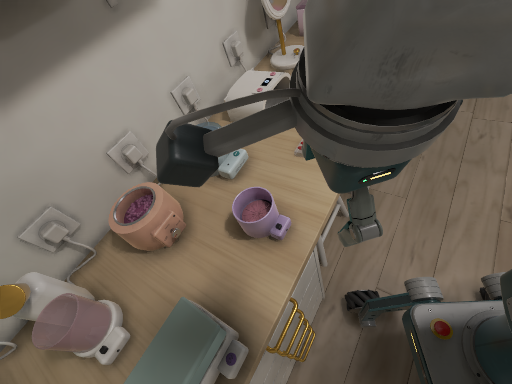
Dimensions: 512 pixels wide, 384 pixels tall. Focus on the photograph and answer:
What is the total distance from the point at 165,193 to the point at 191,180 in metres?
0.500

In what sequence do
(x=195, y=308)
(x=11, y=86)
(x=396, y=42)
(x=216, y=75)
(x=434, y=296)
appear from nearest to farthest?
(x=396, y=42) < (x=195, y=308) < (x=11, y=86) < (x=434, y=296) < (x=216, y=75)

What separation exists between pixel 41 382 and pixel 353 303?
0.983 meters

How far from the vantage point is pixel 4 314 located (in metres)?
0.387

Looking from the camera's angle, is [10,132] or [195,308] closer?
[195,308]

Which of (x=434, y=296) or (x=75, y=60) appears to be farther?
(x=434, y=296)

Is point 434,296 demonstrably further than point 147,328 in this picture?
Yes

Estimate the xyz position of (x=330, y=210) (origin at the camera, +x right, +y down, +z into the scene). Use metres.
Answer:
(0.166, 0.041, 0.549)

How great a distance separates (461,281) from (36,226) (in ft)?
4.866

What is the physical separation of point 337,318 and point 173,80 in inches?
44.72

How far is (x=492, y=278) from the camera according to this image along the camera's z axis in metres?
0.716

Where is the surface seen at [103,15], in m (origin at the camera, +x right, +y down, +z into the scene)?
(-0.328, -0.380, 0.530)

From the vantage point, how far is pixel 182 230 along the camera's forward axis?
609mm

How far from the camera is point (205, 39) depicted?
0.763 m

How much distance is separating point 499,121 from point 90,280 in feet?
6.973

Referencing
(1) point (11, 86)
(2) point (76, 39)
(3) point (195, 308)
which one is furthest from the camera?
(2) point (76, 39)

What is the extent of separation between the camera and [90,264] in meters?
0.630

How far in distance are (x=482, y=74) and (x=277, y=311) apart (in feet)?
1.506

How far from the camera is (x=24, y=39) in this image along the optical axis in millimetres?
443

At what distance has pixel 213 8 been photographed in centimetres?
75.5

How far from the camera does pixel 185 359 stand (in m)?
0.358

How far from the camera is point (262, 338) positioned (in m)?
0.432

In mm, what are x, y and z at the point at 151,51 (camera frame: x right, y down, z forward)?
(-271, -364, 637)
